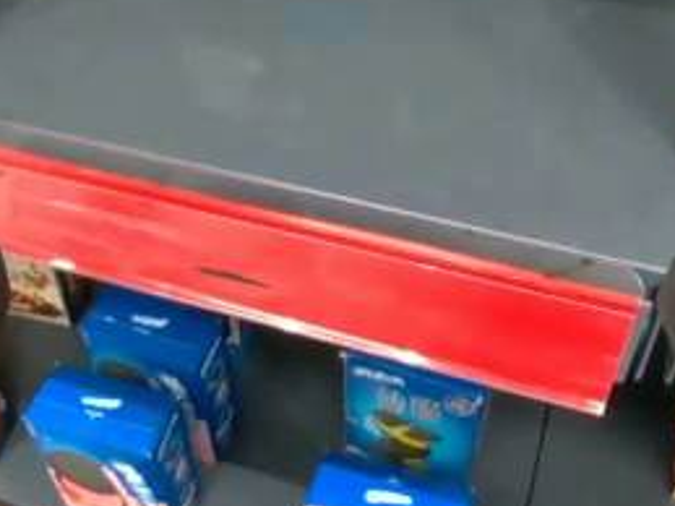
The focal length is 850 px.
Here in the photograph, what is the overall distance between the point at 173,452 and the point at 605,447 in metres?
0.326

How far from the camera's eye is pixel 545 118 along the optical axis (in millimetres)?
299

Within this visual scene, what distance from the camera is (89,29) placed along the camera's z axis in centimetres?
34.3

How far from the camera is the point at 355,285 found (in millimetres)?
280

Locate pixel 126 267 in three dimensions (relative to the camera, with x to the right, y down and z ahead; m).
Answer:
(-0.077, 0.005, 0.303)

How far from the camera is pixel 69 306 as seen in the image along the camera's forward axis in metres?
0.696

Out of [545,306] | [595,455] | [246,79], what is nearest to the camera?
[545,306]

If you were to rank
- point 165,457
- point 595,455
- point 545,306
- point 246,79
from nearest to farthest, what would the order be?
point 545,306, point 246,79, point 165,457, point 595,455

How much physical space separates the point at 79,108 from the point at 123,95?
17 mm

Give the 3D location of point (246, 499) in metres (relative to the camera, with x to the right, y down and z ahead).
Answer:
(-0.067, 0.179, 0.604)

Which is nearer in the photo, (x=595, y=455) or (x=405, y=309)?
(x=405, y=309)

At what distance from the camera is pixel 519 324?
26.9cm

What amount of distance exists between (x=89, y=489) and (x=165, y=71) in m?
0.339

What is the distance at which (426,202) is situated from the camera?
274mm

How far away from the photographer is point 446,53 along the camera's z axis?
32.6 cm

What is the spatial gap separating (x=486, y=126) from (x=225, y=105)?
0.303ft

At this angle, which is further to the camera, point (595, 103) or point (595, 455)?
point (595, 455)

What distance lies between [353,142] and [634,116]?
0.096 metres

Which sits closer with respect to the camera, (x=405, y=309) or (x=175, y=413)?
(x=405, y=309)

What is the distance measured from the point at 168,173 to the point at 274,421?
38.9cm

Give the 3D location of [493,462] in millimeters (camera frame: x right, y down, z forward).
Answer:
(116, 158, 638)

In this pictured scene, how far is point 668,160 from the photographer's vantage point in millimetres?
284

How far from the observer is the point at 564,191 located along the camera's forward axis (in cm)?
27.6
